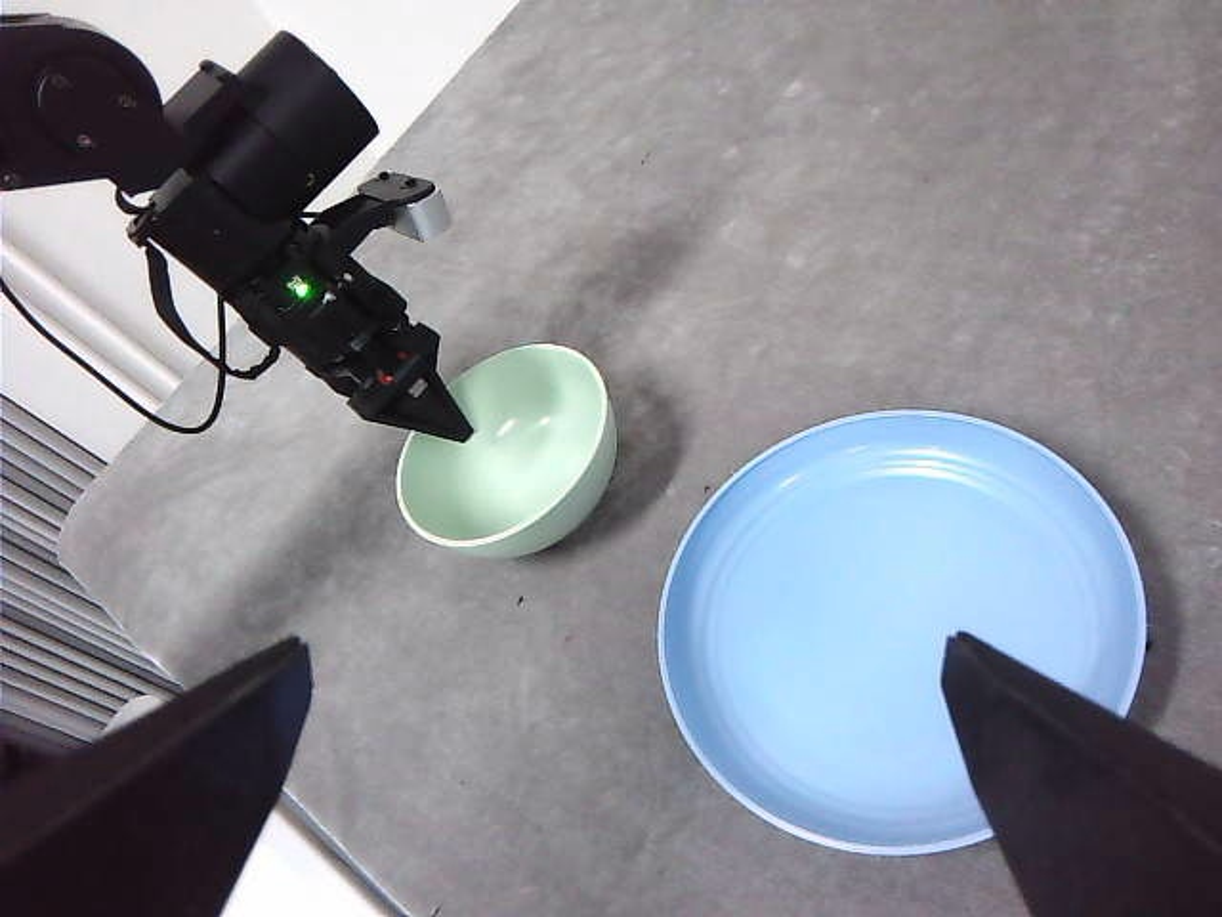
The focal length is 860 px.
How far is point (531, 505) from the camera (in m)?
0.503
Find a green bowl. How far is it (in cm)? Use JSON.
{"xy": [506, 491], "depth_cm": 51.4}
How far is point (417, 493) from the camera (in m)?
0.497
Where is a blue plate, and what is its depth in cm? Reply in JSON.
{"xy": [884, 533], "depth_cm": 40.2}
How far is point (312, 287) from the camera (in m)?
0.422
